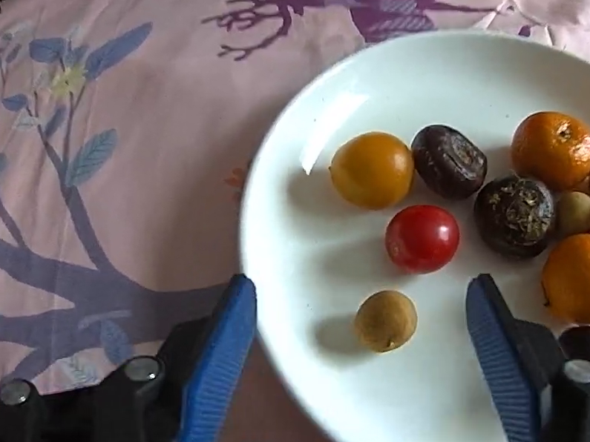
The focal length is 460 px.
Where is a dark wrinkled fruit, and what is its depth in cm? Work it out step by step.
Location: (447, 161)
Edge pixels: (417, 135), (478, 189)
Apparent size = √((478 − 417)² + (189 − 135)²) = 81 px
Real size ≈ 3.9 cm
Distance from the camera = focal length × real size / apparent size = 460 × 3.9 / 81 = 22.1 cm
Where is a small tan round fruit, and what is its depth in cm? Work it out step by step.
Location: (386, 322)
Edge pixels: (357, 335), (414, 306)
Apparent size = √((414 − 357)² + (335 − 306)²) = 64 px
Real size ≈ 2.5 cm
Distance from the camera = focal length × real size / apparent size = 460 × 2.5 / 64 = 18.0 cm
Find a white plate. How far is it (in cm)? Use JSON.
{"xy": [415, 412], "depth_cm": 16.4}
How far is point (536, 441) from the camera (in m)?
0.06
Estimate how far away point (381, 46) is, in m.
0.25
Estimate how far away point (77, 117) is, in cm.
25.8
